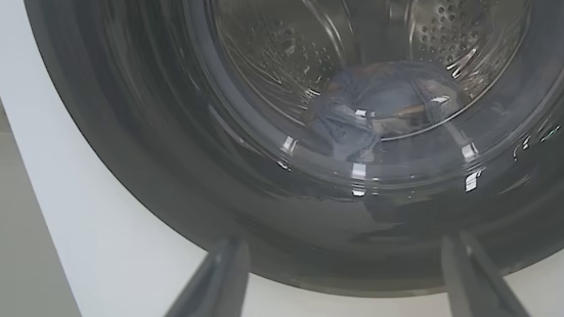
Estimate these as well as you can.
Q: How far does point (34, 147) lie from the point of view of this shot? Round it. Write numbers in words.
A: Forty-five centimetres.
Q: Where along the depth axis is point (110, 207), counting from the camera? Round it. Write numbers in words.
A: Forty-seven centimetres.
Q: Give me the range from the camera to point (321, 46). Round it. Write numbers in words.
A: Forty centimetres.
